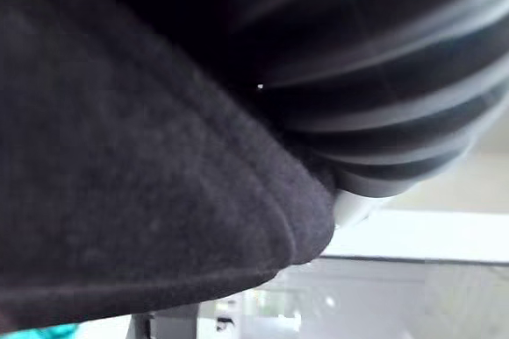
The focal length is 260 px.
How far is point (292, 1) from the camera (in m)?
0.049
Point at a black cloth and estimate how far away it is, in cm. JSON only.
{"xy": [116, 188], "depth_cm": 6.0}
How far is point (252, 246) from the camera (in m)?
0.082
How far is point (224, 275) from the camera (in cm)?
8.3
